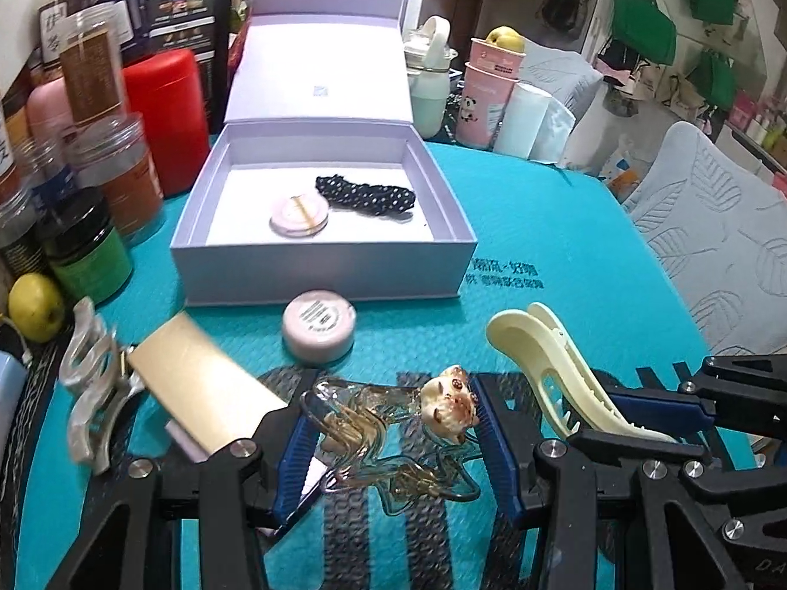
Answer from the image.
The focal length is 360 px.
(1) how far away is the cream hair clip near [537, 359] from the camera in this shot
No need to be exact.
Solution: approx. 13 cm
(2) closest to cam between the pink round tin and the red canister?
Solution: the pink round tin
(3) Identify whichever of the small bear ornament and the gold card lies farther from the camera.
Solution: the gold card
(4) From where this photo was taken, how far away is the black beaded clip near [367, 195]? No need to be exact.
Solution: approx. 34 cm
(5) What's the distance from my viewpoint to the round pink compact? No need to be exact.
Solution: approx. 31 cm
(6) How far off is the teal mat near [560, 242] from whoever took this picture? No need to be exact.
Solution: approx. 38 cm
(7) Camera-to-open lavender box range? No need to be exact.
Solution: approx. 25 cm
